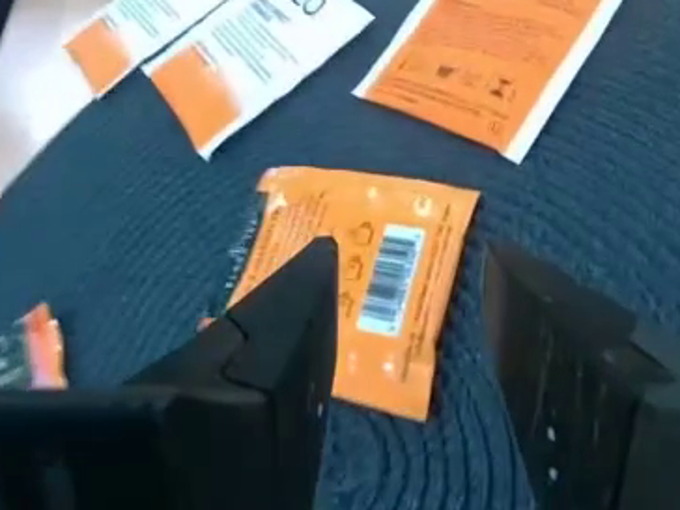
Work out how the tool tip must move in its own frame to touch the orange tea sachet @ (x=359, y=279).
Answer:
1.1cm left, 3.3cm down and 5.4cm forward
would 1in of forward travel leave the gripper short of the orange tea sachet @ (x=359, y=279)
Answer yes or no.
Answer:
Yes
